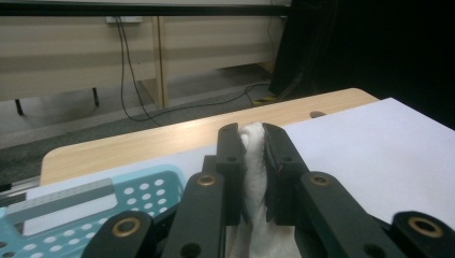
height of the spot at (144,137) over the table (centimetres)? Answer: 0.0 cm.
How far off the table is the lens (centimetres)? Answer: 26.8 cm.
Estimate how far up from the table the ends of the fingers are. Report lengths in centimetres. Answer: 19.9 cm.
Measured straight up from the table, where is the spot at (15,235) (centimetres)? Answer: 6.4 cm.
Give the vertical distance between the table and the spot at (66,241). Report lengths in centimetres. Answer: 3.6 cm.
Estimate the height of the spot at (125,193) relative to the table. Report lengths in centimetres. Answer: 7.6 cm.
